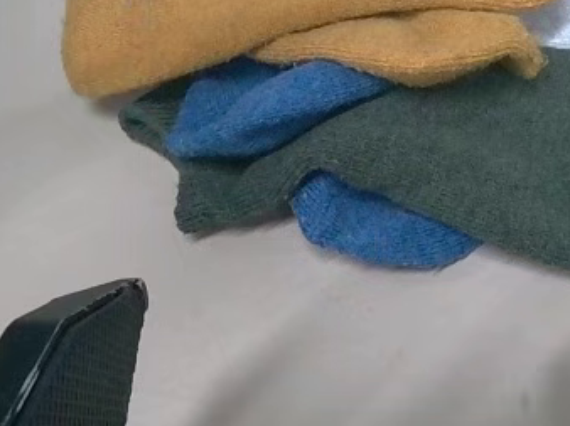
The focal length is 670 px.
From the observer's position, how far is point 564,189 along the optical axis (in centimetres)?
16.3

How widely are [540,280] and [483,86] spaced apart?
0.060 meters

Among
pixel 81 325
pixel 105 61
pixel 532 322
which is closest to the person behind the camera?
pixel 81 325

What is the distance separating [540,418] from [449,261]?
0.043 metres

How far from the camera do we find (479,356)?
0.490 ft

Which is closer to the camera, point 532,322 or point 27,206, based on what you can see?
point 532,322

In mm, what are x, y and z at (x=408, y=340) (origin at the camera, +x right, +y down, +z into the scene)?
(29, 30, 155)

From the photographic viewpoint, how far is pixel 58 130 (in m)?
0.240

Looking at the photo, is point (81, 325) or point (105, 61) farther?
point (105, 61)

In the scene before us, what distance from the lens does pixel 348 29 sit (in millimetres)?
190

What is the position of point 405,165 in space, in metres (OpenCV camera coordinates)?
(0.030, -0.012, 0.166)

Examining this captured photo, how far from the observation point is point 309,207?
17.0cm

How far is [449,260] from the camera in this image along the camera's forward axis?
163mm

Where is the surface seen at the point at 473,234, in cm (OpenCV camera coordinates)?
(4.6, 0.5, 16.2)

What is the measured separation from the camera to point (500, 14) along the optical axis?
0.181 metres

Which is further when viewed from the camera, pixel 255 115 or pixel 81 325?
pixel 255 115

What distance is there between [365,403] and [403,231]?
0.044 m

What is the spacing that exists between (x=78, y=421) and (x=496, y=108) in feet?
0.477

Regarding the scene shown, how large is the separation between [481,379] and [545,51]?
10.8 centimetres

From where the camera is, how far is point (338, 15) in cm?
19.5

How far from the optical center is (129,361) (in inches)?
3.75

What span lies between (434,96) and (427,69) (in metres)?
0.014

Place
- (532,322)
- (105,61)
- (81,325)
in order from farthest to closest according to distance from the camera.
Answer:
1. (105,61)
2. (532,322)
3. (81,325)
